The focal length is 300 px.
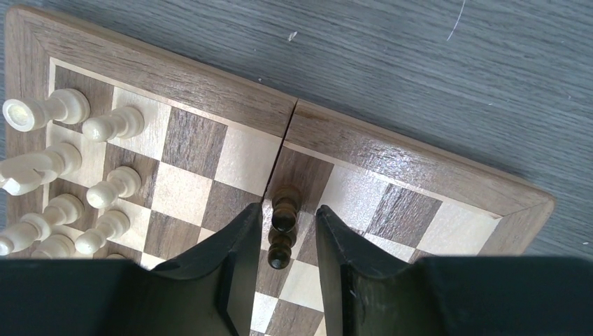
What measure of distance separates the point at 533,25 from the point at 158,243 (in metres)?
0.231

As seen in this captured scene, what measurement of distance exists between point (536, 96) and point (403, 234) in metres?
0.101

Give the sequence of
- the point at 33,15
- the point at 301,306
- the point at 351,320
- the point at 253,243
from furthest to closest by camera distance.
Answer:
the point at 301,306
the point at 33,15
the point at 253,243
the point at 351,320

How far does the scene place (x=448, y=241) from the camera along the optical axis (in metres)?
0.164

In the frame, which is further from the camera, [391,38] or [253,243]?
[391,38]

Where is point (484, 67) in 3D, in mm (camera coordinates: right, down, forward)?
(100, -54, 156)

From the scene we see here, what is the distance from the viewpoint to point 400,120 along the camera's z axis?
0.168 metres

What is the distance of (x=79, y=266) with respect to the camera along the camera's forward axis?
0.109ft

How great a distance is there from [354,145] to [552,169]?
121mm

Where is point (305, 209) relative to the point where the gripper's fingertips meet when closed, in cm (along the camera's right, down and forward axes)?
(1.0, 0.2, 1.3)

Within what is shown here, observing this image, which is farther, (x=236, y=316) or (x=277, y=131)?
(x=277, y=131)

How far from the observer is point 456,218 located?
0.520ft

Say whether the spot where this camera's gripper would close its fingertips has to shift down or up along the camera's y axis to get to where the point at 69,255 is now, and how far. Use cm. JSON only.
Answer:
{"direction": "down", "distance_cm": 3.3}

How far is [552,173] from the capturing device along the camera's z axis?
0.172 m

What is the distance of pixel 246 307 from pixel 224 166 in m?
0.084

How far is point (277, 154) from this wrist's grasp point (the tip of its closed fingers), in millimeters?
27

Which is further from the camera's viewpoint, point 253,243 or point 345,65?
point 345,65

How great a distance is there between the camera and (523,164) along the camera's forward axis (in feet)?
0.563

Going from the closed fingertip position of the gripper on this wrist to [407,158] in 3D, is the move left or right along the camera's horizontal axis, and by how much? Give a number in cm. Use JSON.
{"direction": "right", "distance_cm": 6.0}

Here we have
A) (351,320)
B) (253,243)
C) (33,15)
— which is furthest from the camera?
(33,15)

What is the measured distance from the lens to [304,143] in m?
0.150

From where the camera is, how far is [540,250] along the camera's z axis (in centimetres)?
18.9

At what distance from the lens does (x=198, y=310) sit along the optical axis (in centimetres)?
5.4

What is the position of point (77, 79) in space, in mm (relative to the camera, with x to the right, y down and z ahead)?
(-106, -45, 147)

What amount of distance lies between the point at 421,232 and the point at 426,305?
143 millimetres

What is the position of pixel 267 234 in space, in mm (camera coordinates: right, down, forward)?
(-14, 35, 169)
